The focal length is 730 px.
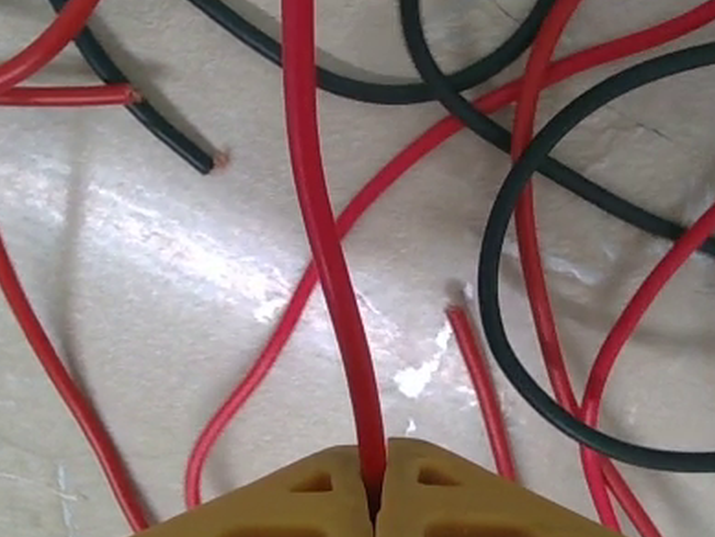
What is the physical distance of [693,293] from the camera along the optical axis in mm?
125

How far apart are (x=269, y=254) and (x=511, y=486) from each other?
6.5 centimetres

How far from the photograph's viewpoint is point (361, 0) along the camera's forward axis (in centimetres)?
11.2

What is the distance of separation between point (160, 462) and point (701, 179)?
115 mm

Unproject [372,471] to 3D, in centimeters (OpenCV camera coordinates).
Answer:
(0.2, 2.3, 8.3)

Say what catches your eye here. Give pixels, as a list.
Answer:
- thin red wire [313, 149]
- thin black wire [493, 269]

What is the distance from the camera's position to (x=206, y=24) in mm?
115

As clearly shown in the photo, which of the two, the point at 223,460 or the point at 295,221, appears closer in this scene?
the point at 295,221

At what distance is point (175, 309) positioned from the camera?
0.136 m

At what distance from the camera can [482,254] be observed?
0.120 m

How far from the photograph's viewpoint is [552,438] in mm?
139

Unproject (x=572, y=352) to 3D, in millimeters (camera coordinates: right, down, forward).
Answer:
(39, 15, 132)

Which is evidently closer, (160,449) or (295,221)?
(295,221)

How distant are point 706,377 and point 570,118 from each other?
5.7 cm

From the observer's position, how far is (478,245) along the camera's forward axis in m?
0.126

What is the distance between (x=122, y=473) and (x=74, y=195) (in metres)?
0.060

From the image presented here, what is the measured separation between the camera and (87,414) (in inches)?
5.74
